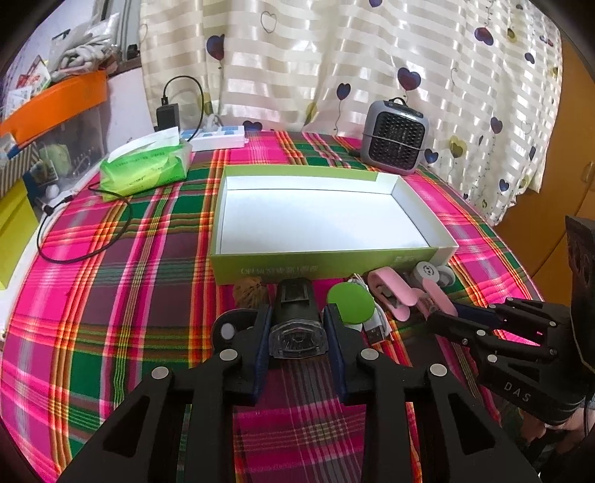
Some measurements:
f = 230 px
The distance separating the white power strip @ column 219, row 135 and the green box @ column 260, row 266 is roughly 32.4 cm.
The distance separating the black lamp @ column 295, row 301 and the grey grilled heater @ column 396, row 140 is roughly 36.8 cm.
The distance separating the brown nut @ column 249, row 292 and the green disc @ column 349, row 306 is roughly 6.6 cm.
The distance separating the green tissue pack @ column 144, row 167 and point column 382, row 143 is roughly 38.8 cm.
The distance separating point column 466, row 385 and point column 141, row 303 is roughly 28.2 cm.
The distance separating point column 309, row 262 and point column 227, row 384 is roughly 11.7 cm.
